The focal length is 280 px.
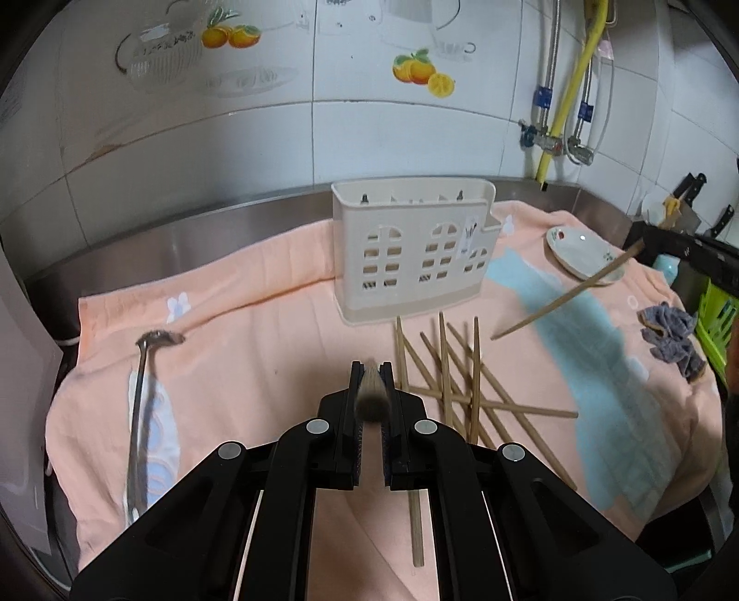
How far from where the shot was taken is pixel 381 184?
28.0cm

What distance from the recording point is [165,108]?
0.626 ft

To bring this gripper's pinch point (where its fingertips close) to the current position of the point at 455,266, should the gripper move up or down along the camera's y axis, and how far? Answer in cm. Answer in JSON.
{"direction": "up", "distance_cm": 7.1}

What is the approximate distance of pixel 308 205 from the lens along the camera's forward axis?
32.2 cm

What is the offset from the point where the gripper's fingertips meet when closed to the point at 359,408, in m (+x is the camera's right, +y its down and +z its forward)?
(-0.004, 0.001, -0.041)

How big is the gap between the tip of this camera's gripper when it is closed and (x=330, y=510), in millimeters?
133

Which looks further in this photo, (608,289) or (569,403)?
(608,289)

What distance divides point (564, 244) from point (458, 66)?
1.319 ft

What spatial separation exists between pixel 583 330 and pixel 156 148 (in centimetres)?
59.3

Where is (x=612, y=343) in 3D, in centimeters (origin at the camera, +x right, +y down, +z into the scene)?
(35.2, 6.5, 30.3)

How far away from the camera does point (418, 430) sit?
3.04 inches

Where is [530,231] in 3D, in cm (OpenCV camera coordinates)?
(31.8, -13.6, 49.6)

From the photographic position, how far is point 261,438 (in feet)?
0.680

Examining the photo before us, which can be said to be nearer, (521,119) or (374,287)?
(374,287)

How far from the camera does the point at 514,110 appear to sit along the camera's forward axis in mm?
362

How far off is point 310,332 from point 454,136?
1.128ft

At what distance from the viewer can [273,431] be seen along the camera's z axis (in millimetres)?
214

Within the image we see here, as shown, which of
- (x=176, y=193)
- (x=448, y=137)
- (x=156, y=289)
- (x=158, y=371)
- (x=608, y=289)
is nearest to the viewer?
(x=158, y=371)

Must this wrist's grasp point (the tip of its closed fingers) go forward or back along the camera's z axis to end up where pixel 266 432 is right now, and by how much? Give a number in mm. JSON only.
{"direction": "forward", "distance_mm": 81}

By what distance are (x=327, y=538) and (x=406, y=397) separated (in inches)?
6.15

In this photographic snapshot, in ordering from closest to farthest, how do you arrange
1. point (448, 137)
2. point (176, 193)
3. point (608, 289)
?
point (176, 193) → point (448, 137) → point (608, 289)

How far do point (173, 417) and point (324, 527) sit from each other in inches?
6.76

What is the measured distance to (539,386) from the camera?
260 millimetres

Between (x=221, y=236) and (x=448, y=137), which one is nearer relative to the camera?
(x=221, y=236)

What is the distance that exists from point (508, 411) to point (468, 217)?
0.195 meters

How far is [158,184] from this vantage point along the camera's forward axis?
24.2 centimetres

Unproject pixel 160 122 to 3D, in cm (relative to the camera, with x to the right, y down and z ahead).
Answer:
(-23.1, -19.2, 19.9)
